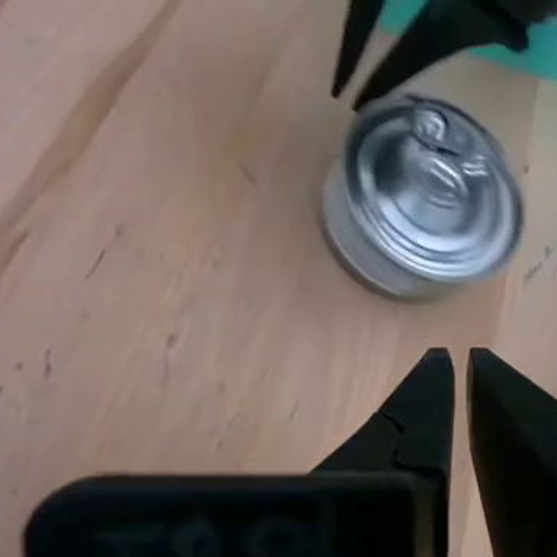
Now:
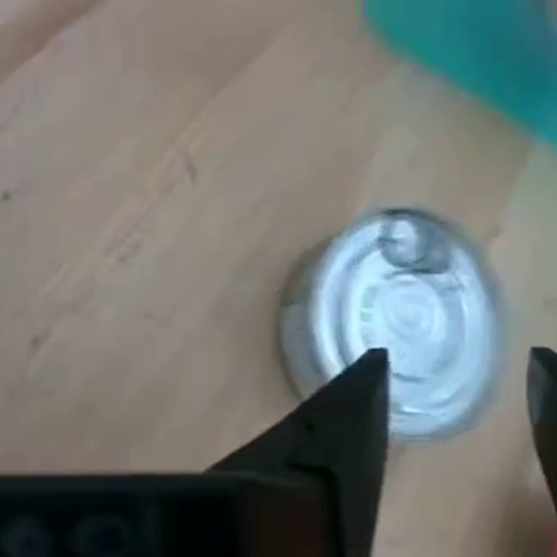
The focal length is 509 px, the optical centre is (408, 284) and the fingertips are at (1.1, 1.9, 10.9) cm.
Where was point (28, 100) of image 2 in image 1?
[113, 152]
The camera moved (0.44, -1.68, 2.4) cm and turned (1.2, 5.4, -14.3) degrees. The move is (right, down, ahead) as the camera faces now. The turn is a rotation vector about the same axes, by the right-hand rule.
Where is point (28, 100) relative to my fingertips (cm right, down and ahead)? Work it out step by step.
In image 1: (113, 152)
Lens distortion: small
Without the rotation = (113, 152) rotated by (-1.2, -5.4, 14.3) degrees = (92, 78)
Disparity in x = 92 - 28 = 64 px
Pixels from centre = 92 - 408 = -316 px
Depth = (focal length × move right - pixels from centre × move ahead) / disparity = (509 × 0.44 - (-316) × 2.4) / 64 = (223.96 - (-758.4)) / 64 = 982.36 / 64 = 15.3 cm
Right of the camera ≈ -11.6 cm
Down from the camera ≈ -5.6 cm
Offset = (right, down, depth) - fingertips = (-11.6, -5.6, 15.3) - (1.1, 1.9, 10.9) = (-12.7, -7.5, 4.4) cm
Is that point where the fingertips would close? no
